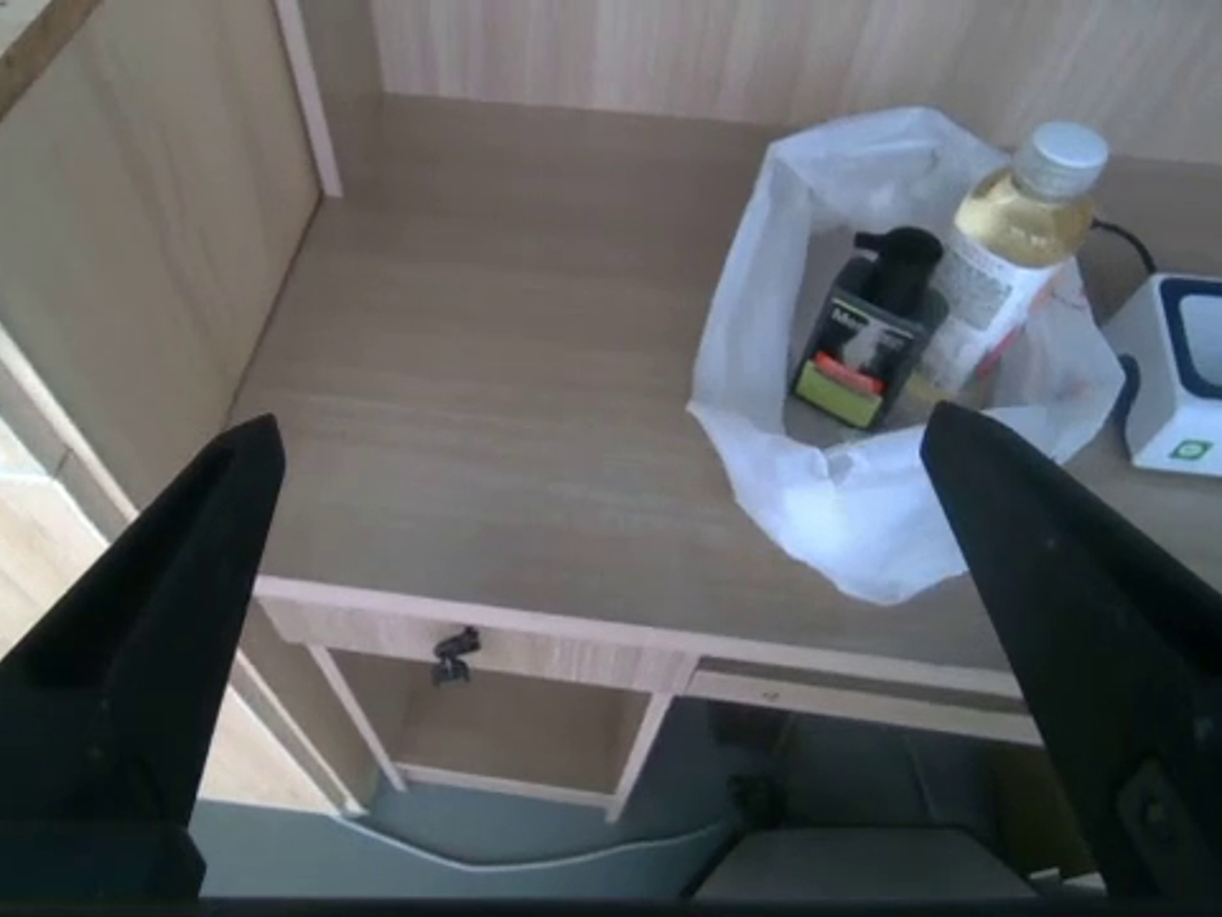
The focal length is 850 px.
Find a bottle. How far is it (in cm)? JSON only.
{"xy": [1022, 220], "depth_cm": 44.7}
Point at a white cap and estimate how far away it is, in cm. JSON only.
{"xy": [1062, 154], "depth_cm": 42.2}
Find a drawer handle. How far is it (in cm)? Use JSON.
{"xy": [451, 671], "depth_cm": 52.7}
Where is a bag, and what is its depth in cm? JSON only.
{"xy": [874, 174], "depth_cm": 56.3}
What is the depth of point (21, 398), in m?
0.357
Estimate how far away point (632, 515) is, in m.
0.502
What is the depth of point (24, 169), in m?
0.331
